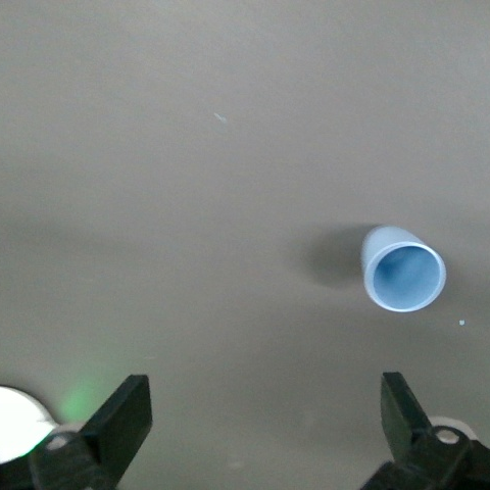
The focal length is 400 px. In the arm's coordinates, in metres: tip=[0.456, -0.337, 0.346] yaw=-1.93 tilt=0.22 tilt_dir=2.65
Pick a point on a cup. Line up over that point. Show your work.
Cup: pixel (403, 271)
Where the gripper would land: (291, 214)
Gap right in the image ≈ 0.134 m
Gap up in the image ≈ -0.063 m
Image right, in the arm's axes = (cos(yaw), sin(yaw)) = (cos(-1.93), sin(-1.93)) = (-0.352, -0.936)
Image up, in the arm's axes = (-sin(yaw), cos(yaw)) = (0.936, -0.352)
Move = gap right * image right + gap up * image up = 0.134 * (-0.352, -0.936) + (-0.063) * (0.936, -0.352) = (-0.106, -0.103) m
Target = tip + move = (0.456, -0.337) + (-0.106, -0.103) = (0.350, -0.440) m
Distance to move = sqrt((-0.106)^2 + (-0.103)^2) = 0.148 m
Lined up already (within 0.02 m)? 0.148 >= 0.02, so no
